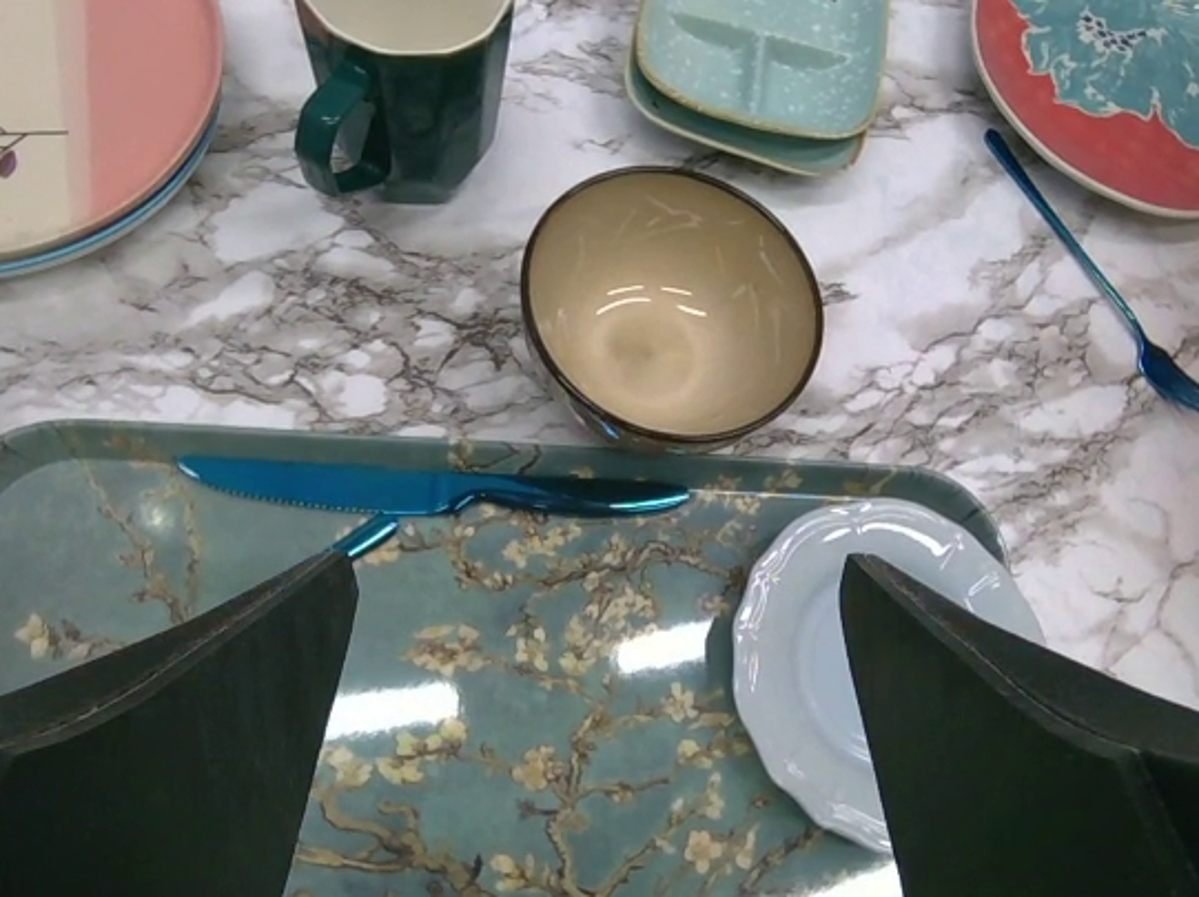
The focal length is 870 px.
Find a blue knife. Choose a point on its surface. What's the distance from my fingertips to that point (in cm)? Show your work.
Where the fingertips would meet: pixel (596, 576), depth ≈ 14.9 cm
Blue knife: pixel (344, 488), depth ≈ 36.4 cm
Forward = object depth - fingertip depth = 36.4 - 14.9 = 21.5 cm
Right of the fingertips ≈ -11.5 cm
Down from the fingertips ≈ -1.0 cm
Straight-line distance = √(forward² + right² + down²) = √(21.5² + (-11.5)² + (-1.0)²) = 24.4 cm
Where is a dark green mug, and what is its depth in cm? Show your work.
Pixel: (402, 3)
Edges: (311, 64), (506, 64)
Apparent span = 506 - 311 = 195 px
Real span ≈ 7.7 cm
Distance from the camera = focal length × real span / apparent span = 870 × 7.7 / 195 = 34.4 cm
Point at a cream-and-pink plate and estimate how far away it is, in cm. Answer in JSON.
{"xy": [67, 36], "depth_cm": 38.9}
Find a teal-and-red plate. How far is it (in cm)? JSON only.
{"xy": [1118, 69], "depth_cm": 55.2}
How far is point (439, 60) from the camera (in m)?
0.325
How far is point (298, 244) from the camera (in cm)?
40.6
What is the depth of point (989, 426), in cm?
45.1
